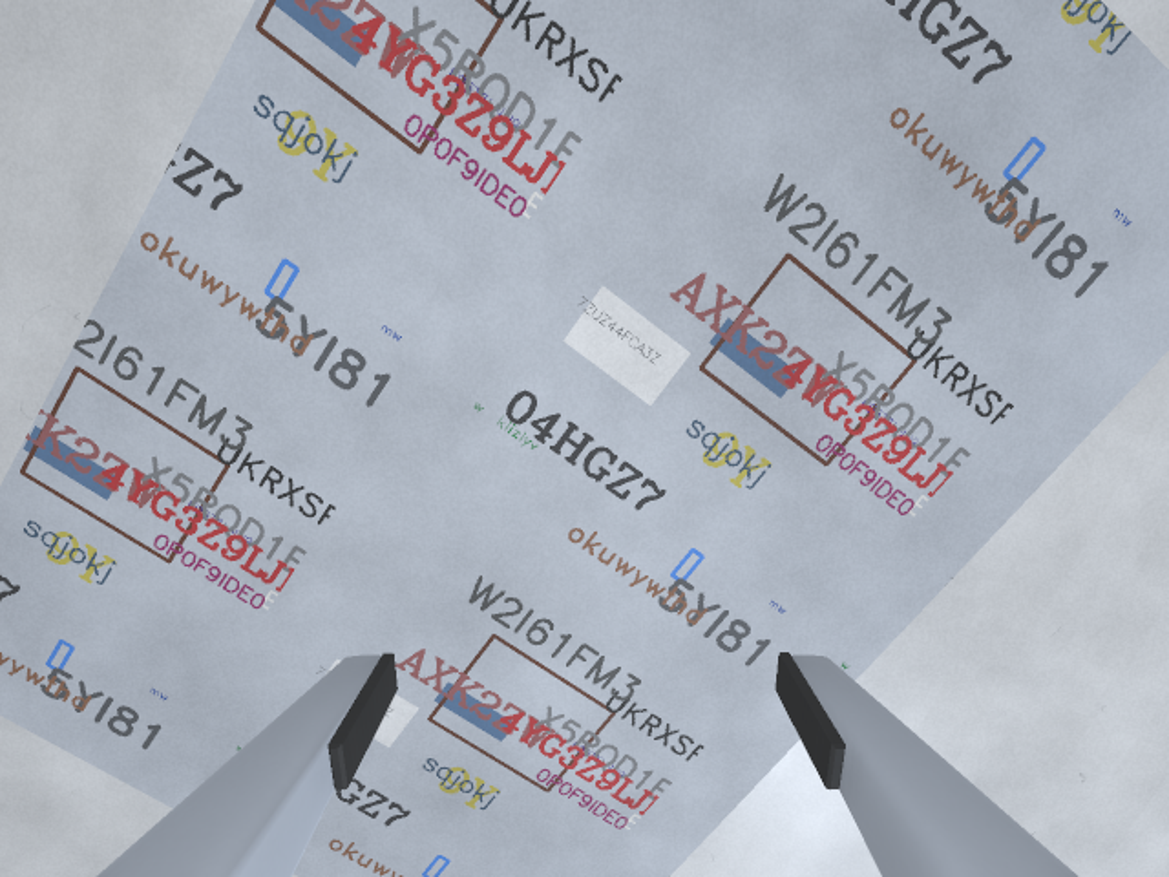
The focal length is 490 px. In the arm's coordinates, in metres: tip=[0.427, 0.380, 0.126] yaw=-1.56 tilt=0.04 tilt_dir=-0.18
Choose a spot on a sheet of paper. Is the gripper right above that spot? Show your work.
Sheet of paper: pixel (574, 395)
Where the gripper would land: (585, 588)
Offset right in the picture ~ -0.002 m
Offset up in the picture ~ 0.050 m
Picture right, in the arm's axes = (cos(yaw), sin(yaw)) = (cos(-1.56), sin(-1.56)) = (0.011, -1.000)
Picture up, in the arm's axes = (-sin(yaw), cos(yaw)) = (1.000, 0.011)
Move = offset right * picture right + offset up * picture up = -0.002 * (0.011, -1.000) + 0.050 * (1.000, 0.011) = (0.050, 0.003) m
New position = tip + move = (0.427, 0.380) + (0.050, 0.003) = (0.477, 0.383) m
Distance to move = sqrt(0.050**2 + 0.003**2) = 0.050 m
Lined up (within 0.02 m)? 0.050 >= 0.02, so no
